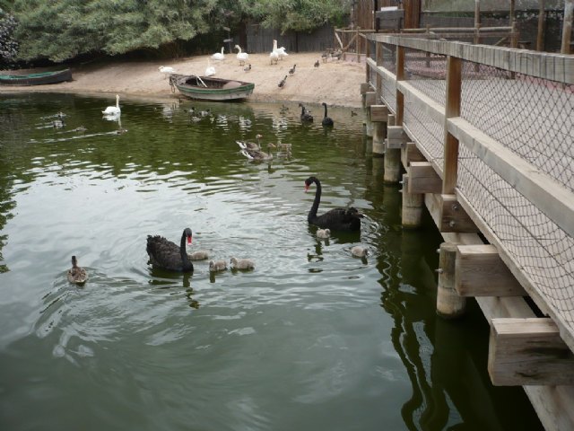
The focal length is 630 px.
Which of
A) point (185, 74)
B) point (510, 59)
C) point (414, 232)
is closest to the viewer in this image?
point (510, 59)

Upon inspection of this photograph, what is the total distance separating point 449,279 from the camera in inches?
272

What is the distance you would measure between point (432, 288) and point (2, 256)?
6881 millimetres

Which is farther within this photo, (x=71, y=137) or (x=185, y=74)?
(x=185, y=74)

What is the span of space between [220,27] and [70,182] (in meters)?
28.5

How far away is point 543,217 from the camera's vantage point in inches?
234

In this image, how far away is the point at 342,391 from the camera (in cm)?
625

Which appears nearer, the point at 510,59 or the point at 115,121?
the point at 510,59

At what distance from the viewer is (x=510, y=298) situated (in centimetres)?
565

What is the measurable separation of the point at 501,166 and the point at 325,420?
279cm

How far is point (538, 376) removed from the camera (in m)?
4.27

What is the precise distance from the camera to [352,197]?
43.8ft

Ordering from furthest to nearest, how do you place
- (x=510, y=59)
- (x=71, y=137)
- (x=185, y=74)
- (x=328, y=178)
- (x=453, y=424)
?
(x=185, y=74) → (x=71, y=137) → (x=328, y=178) → (x=453, y=424) → (x=510, y=59)

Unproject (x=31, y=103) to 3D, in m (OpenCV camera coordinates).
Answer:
(-13.34, -5.84, 32.84)

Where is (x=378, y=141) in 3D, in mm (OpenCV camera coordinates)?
(2416, -1945, 16516)

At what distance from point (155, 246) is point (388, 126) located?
5446 millimetres

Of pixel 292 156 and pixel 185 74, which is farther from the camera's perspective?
pixel 185 74

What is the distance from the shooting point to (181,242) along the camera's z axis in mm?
9109

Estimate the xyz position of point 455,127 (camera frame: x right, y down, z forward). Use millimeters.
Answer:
(1810, -941, 6762)

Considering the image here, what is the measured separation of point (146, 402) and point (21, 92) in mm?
36119

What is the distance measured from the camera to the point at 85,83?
39844mm

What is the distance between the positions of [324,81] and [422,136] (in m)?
19.8

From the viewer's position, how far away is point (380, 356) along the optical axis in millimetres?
6926
